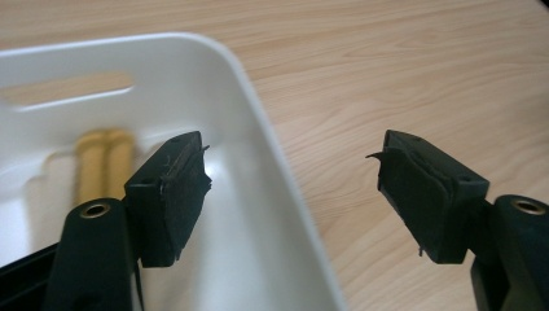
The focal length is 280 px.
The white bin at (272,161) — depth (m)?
0.247 metres

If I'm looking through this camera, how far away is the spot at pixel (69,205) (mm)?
202 millimetres

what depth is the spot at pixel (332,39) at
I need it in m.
0.325 metres

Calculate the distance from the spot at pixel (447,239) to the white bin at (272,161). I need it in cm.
18.1 centimetres

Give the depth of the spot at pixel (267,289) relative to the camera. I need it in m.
0.203 metres

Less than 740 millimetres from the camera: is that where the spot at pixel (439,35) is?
yes

